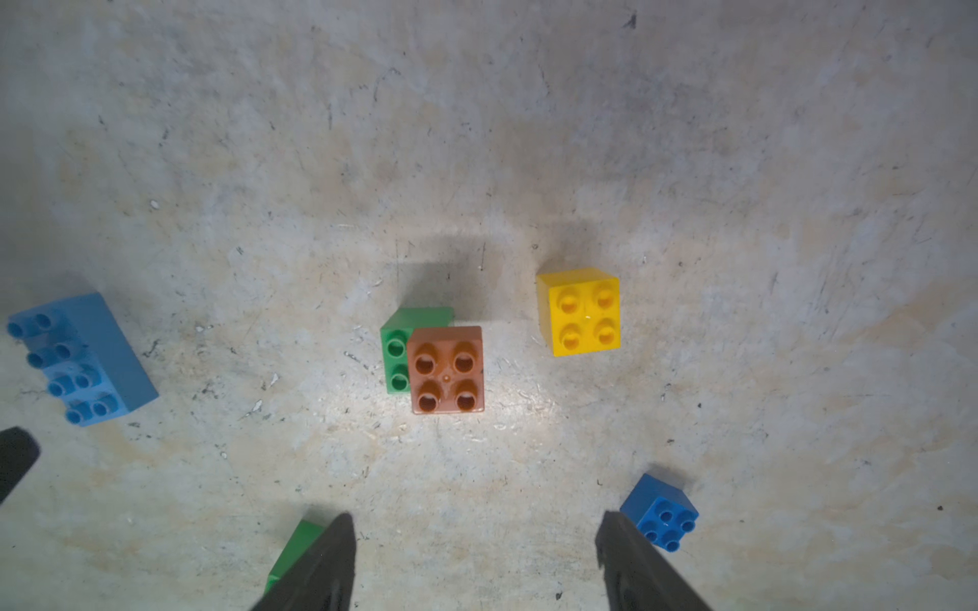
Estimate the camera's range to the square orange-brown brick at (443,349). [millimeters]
142 millimetres
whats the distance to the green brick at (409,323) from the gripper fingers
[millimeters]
94 millimetres
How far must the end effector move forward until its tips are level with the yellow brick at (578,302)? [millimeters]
80 millimetres
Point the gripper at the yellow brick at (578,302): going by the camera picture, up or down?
up
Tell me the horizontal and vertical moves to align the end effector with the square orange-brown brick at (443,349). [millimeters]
18 millimetres left, 16 millimetres up
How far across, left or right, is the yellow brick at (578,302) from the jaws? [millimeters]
42 millimetres right
